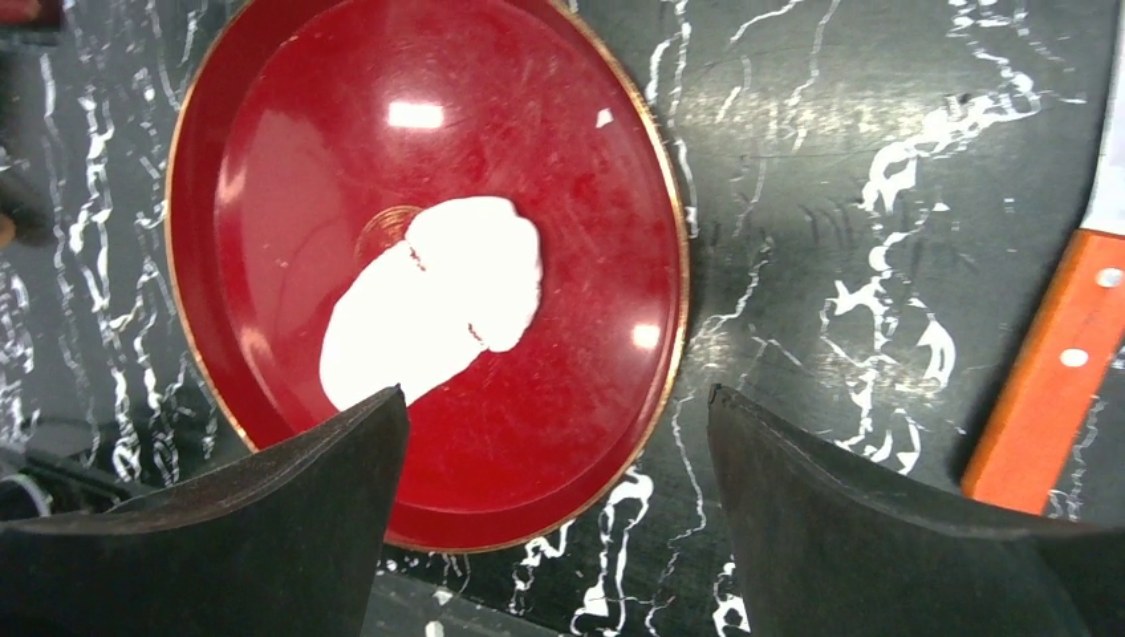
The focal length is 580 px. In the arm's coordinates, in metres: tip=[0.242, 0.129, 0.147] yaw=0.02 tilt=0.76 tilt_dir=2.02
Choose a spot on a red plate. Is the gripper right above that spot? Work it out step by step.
Red plate: at (299, 158)
Going straight down, the gripper lands at: (647, 310)
Offset right in the image ≈ -0.197 m
Offset up in the image ≈ 0.076 m
Image right, in the arm's axes = (cos(yaw), sin(yaw)) = (cos(0.02), sin(0.02)) = (1.000, 0.020)
Image up, in the arm's axes = (-sin(yaw), cos(yaw)) = (-0.020, 1.000)
Move = offset right × image right + offset up × image up = -0.197 × (1.000, 0.020) + 0.076 × (-0.020, 1.000) = (-0.199, 0.072) m
New position = tip + move = (0.242, 0.129) + (-0.199, 0.072) = (0.043, 0.201) m
Length of the move = √((-0.199)² + 0.072²) = 0.212 m
Lined up (within 0.02 m)? 0.212 ≥ 0.02, so no
